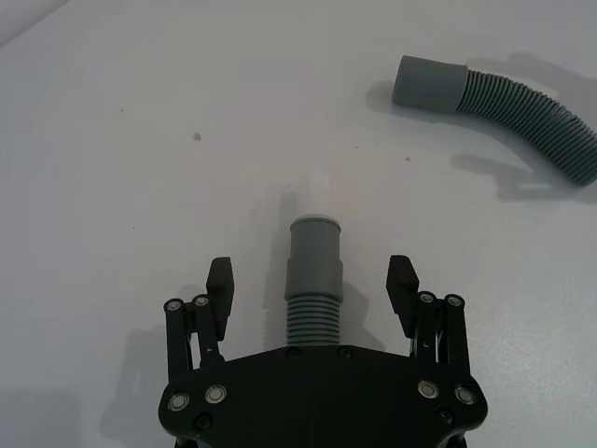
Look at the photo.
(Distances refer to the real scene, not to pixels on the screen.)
The direct distance between the spot at pixel (592,185) and the spot at pixel (69,94) works out to 13.0 in.
The spot at pixel (402,417) appears at a camera distance of 3.7 in.
The range from the camera to the spot at pixel (69,94) is 9.4 in.
Between the spot at pixel (592,185) and the spot at pixel (359,430), the one lying at greater depth is the spot at pixel (592,185).
